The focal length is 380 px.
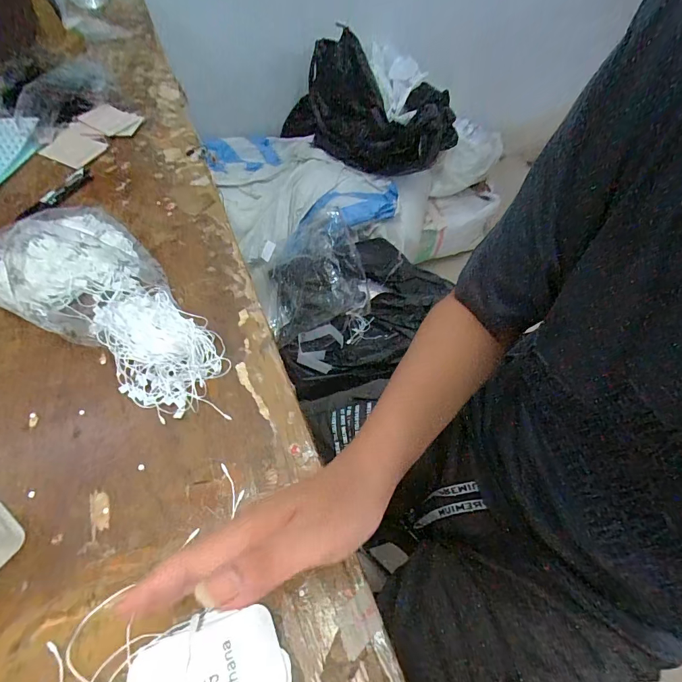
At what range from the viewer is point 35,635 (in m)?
0.246

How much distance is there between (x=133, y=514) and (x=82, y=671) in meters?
0.089

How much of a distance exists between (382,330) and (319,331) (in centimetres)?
13.5

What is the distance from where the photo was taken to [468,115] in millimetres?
1239

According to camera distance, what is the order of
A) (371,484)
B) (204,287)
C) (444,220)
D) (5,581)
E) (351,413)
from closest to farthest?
(371,484)
(5,581)
(204,287)
(351,413)
(444,220)

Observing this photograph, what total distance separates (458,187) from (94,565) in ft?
4.274

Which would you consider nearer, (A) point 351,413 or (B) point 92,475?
(B) point 92,475

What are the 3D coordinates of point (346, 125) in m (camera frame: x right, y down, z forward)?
(0.013, -0.564, 1.003)

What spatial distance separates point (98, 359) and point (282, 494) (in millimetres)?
243

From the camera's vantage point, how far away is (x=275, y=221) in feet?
3.560

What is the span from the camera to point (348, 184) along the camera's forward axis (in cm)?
105.6

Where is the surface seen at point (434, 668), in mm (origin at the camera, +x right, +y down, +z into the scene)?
(89, 310, 363)

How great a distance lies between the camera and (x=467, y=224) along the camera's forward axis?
49.35 inches

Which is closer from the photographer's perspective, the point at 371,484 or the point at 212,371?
the point at 371,484

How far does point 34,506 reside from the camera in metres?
0.287

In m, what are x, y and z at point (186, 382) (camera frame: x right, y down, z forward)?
(-0.135, 0.036, 0.333)

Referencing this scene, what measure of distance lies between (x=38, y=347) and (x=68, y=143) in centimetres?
33.3

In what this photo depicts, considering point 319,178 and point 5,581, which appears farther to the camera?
point 319,178

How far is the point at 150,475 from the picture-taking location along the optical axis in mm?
299

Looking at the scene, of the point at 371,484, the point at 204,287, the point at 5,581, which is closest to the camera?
the point at 371,484

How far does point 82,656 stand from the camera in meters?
0.240

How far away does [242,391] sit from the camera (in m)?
0.337

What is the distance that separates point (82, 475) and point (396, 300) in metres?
0.658
